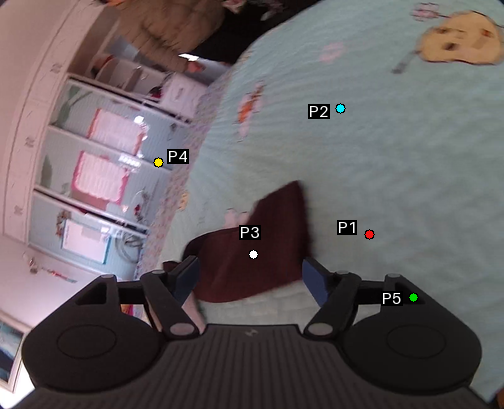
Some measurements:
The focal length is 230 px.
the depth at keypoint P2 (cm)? 21.4 cm
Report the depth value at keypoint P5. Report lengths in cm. 6.5 cm
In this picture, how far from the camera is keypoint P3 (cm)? 24.8 cm
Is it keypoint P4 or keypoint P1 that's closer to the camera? keypoint P1
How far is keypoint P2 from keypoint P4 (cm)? 235.8 cm
